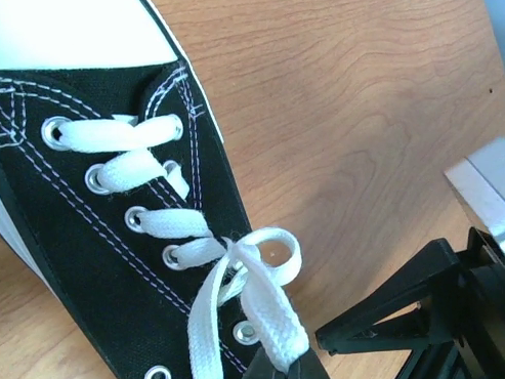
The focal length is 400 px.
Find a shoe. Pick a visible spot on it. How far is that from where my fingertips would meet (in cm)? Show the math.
Where the fingertips would meet: pixel (287, 370), depth ≈ 9.5 cm
Shoe: pixel (95, 165), depth ≈ 12.1 cm
Forward = object depth - fingertip depth = 12.1 - 9.5 = 2.6 cm
Right of the fingertips ≈ -5.8 cm
Down from the fingertips ≈ -5.3 cm
Total distance = sqrt(forward^2 + right^2 + down^2) = sqrt(2.6^2 + (-5.8)^2 + (-5.3)^2) = 8.3 cm
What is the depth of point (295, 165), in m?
0.23
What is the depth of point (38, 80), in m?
0.11
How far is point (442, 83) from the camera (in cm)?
37.8
